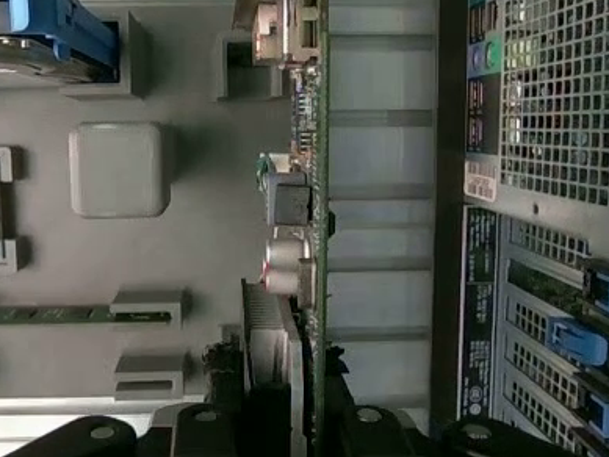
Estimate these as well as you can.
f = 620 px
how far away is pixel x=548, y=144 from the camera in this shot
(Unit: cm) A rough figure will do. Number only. 24
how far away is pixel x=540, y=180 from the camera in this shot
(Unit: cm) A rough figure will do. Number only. 25
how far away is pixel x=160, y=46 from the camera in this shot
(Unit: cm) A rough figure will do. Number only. 31
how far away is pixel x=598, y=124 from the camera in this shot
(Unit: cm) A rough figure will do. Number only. 22
